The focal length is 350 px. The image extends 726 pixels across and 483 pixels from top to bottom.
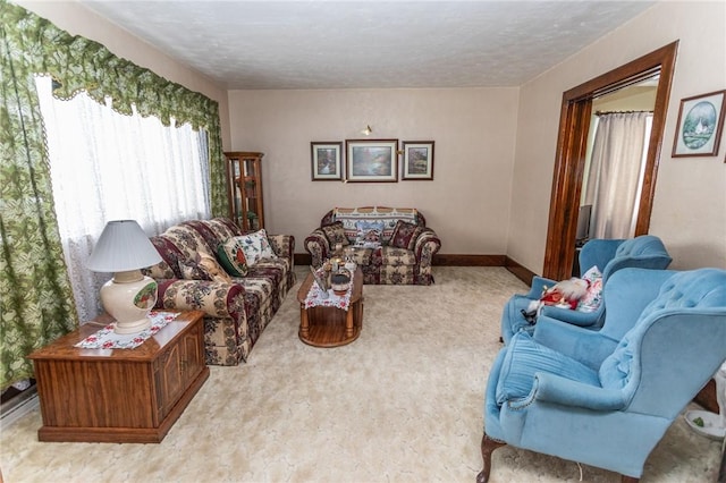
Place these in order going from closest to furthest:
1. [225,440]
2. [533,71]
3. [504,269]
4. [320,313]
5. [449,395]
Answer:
[225,440] → [449,395] → [320,313] → [533,71] → [504,269]

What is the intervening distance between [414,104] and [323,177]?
166cm

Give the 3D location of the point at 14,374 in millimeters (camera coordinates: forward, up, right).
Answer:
(1966, -751, -1966)

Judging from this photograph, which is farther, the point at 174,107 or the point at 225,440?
the point at 174,107

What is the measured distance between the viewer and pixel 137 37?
2977mm

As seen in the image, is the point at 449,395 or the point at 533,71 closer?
the point at 449,395

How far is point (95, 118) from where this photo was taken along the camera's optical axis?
258 centimetres

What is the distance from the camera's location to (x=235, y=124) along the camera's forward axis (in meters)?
5.09

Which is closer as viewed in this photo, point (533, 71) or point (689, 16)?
point (689, 16)

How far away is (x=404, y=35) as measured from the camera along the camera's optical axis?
297 cm

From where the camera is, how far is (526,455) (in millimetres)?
1780

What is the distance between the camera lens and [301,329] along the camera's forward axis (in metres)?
3.02

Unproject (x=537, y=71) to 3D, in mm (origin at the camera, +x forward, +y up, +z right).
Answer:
(4109, 1998, 2051)

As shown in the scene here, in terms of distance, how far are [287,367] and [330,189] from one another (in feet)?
10.4

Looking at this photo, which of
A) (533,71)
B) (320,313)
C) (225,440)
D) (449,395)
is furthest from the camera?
(533,71)

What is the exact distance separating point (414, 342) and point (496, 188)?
10.3 ft

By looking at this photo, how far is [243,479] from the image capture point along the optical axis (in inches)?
65.1

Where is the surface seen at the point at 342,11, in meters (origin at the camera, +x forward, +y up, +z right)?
(2.52, 1.66, -0.15)

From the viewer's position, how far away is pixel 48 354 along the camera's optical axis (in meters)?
1.79

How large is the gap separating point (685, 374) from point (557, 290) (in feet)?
3.54

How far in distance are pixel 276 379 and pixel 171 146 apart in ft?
8.50

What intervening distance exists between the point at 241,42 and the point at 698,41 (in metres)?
3.33

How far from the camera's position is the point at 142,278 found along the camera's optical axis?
2035 mm
